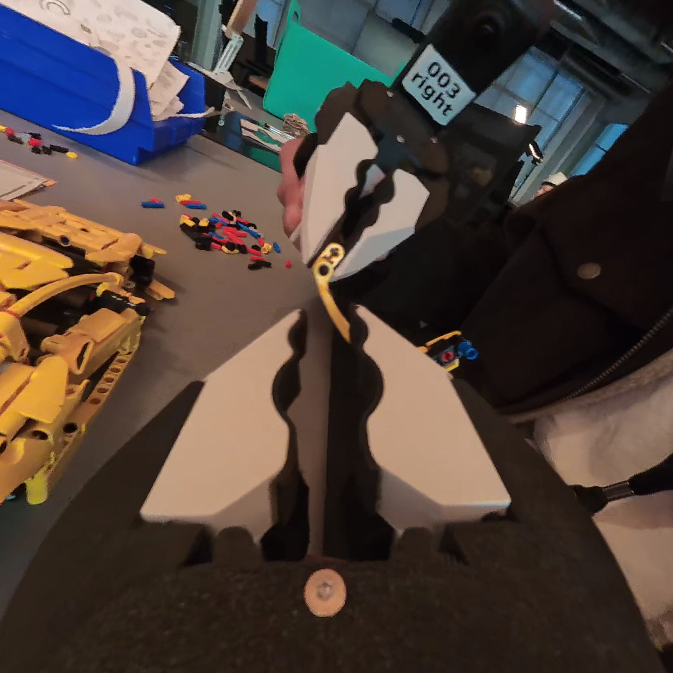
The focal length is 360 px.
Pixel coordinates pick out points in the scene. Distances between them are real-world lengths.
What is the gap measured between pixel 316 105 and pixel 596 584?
4.706ft

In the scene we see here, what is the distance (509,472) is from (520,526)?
1.1 centimetres

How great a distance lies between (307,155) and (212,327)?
147mm

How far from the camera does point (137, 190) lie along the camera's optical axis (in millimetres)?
401

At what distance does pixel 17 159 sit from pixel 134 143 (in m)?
0.120

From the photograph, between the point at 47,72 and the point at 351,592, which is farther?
the point at 47,72

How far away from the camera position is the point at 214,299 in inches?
12.07

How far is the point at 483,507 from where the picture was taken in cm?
6.4

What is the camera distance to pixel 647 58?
16.015 ft

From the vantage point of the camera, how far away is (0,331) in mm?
127

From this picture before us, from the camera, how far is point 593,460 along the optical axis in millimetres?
266

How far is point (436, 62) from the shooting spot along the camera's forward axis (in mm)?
211

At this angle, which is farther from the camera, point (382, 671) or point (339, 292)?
point (339, 292)

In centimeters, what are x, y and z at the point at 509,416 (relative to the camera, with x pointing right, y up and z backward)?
(15.1, -7.0, -31.0)

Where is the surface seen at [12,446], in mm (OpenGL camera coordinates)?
(-112, -38, -122)

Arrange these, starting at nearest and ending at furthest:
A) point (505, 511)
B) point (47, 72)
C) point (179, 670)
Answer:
point (179, 670) → point (505, 511) → point (47, 72)

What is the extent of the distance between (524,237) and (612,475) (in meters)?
0.226

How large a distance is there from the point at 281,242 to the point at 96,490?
41.8 cm

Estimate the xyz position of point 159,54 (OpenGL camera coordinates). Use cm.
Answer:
(-23.4, 37.3, -47.9)

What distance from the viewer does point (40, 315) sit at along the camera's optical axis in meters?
0.176

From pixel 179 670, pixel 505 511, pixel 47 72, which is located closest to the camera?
pixel 179 670

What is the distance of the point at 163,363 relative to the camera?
231 mm

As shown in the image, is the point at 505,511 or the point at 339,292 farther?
the point at 339,292
